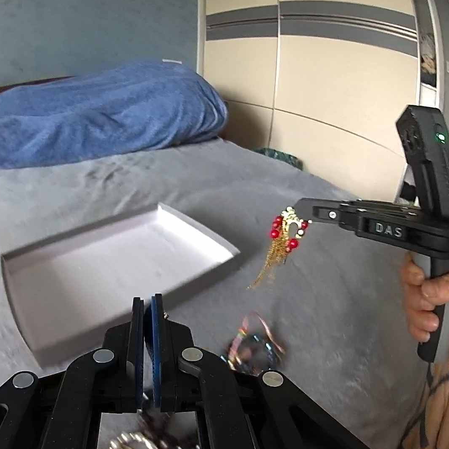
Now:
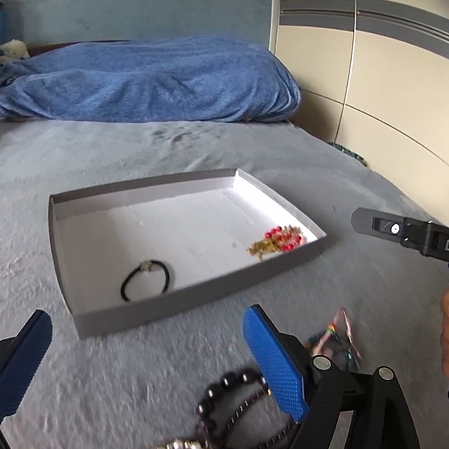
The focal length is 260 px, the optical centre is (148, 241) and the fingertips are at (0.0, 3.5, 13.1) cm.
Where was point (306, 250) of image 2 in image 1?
[223, 267]
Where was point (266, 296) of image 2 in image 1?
[188, 313]
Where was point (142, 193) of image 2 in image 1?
[78, 240]
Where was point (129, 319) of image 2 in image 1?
[74, 347]
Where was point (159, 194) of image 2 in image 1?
[92, 238]
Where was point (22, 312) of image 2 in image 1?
out of view
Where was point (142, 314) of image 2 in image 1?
[83, 342]
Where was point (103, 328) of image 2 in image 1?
[57, 358]
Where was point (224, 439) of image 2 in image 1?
[163, 430]
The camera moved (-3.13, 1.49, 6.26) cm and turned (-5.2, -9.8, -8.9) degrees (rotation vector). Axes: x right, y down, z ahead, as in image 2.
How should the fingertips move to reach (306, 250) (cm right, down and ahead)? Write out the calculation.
Same point in image 1: (223, 267)
Lens distortion: too large to triangulate
Depth ≈ 25.2 cm
Right of the camera ≈ 17.7 cm
Down from the camera ≈ 1.1 cm
Offset = (right, down, depth) − fingertips = (17.7, 1.1, 25.2) − (0.0, 3.5, 13.1) = (17.7, -2.4, 12.1) cm
Between the fingers? no
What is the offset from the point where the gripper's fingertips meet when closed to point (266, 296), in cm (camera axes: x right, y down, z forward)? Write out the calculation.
Same point in image 1: (188, 313)
Lens distortion: too large to triangulate
Depth ≈ 23.7 cm
Right of the camera ≈ 11.9 cm
Down from the camera ≈ 5.5 cm
Offset = (right, down, depth) − fingertips = (11.9, 5.5, 23.7) − (0.0, 3.5, 13.1) = (11.9, 2.0, 10.6) cm
Between the fingers? no
